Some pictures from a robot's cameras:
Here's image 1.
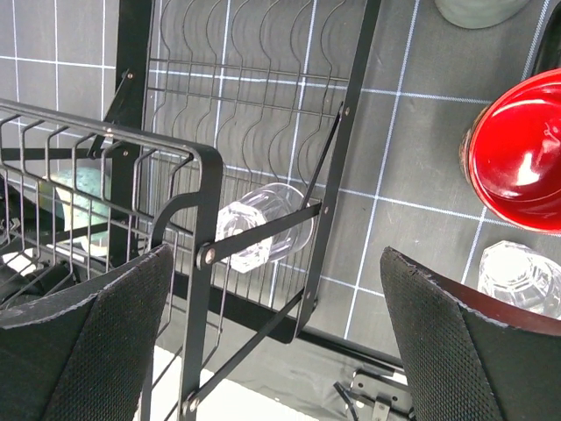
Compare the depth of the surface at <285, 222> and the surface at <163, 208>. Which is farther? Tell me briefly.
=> It would be the surface at <285, 222>.
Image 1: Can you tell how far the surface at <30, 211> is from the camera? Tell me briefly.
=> Around 46.5 cm.
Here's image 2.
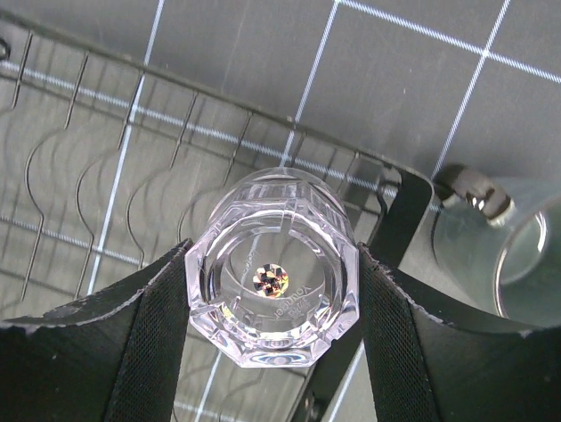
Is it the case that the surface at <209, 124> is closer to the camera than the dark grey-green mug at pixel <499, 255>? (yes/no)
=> No
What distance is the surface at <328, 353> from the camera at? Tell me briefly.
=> I'd say 22.8 cm.
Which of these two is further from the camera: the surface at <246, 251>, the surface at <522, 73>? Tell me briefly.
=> The surface at <522, 73> is further away.
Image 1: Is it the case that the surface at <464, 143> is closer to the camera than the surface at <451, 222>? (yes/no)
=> Yes
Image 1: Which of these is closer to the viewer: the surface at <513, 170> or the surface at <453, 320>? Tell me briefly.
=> Closer: the surface at <453, 320>
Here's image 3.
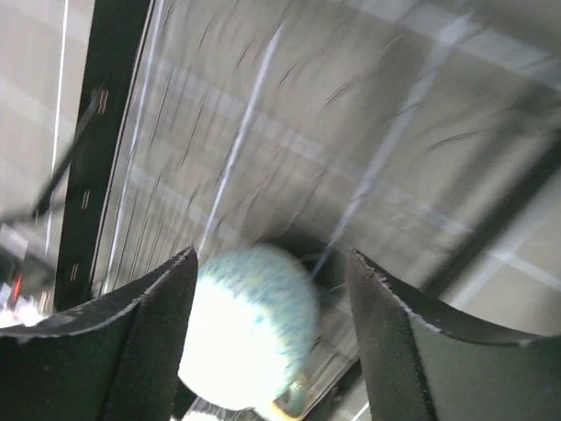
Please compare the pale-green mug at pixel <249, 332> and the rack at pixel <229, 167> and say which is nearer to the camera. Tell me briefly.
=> The pale-green mug is closest.
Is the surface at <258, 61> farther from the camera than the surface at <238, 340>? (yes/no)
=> Yes
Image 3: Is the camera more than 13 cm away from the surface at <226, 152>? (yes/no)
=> Yes
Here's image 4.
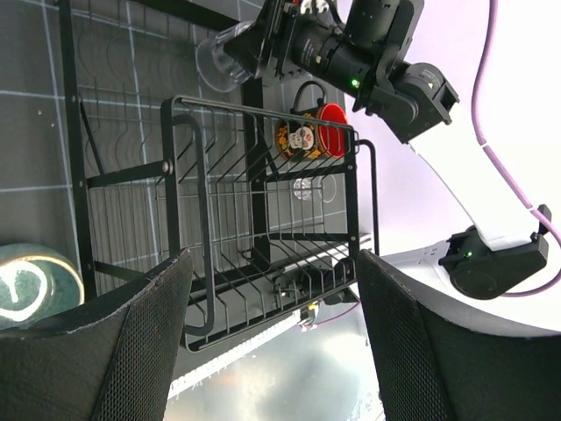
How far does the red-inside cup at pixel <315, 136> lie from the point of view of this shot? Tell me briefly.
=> Looks like 63.0 cm.
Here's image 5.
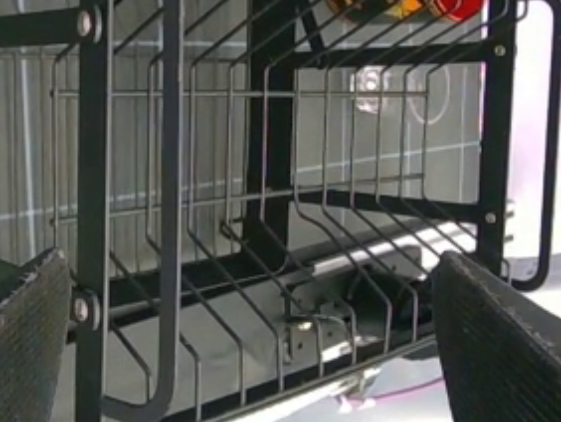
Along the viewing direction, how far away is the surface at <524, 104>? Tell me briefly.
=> Estimated at 93.3 cm.
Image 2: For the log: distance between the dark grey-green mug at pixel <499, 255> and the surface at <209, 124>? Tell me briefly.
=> Estimated: 19.0 cm.
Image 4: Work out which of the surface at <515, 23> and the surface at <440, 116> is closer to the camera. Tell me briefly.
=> That's the surface at <440, 116>.
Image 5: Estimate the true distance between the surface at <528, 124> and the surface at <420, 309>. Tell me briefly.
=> Roughly 35.5 cm in a straight line.
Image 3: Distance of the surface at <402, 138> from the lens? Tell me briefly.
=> That's 25.3 cm.
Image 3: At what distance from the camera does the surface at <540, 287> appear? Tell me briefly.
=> It's 24.8 cm away.
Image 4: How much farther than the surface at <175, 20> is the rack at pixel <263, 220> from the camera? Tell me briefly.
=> Looks like 12.7 cm.
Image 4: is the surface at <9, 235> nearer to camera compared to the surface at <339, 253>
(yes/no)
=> Yes
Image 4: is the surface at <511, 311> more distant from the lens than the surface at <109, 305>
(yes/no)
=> Yes
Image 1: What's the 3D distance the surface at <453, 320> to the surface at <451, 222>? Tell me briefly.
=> The distance is about 29.4 cm.
